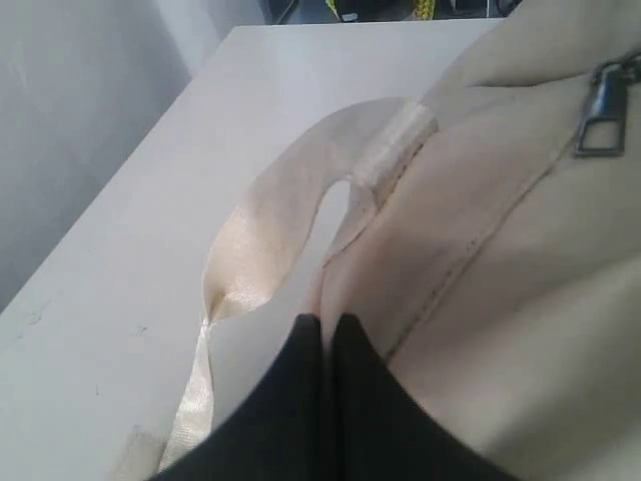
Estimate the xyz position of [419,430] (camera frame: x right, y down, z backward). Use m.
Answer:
(0.014, 0.030, -0.071)

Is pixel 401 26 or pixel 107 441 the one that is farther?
pixel 401 26

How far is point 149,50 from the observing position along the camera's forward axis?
0.57 metres

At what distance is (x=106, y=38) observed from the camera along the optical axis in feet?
1.67

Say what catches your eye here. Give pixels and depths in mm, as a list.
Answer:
- white table [131, 230]: 423 mm

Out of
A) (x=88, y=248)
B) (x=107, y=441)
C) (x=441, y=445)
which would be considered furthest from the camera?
(x=88, y=248)

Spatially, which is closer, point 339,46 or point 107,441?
point 107,441

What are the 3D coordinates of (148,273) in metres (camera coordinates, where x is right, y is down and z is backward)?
(-0.132, 0.043, -0.385)

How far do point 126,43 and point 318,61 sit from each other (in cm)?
20.8

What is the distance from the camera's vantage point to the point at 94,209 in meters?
0.46

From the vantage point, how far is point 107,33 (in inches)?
20.11

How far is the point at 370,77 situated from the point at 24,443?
41.4cm

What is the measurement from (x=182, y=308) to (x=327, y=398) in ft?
0.89

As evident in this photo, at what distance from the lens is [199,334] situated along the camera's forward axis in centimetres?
33.4

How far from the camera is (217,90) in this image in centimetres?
55.2

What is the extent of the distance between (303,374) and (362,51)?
0.50m

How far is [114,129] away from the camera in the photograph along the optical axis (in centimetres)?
53.3

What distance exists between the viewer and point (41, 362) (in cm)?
34.9
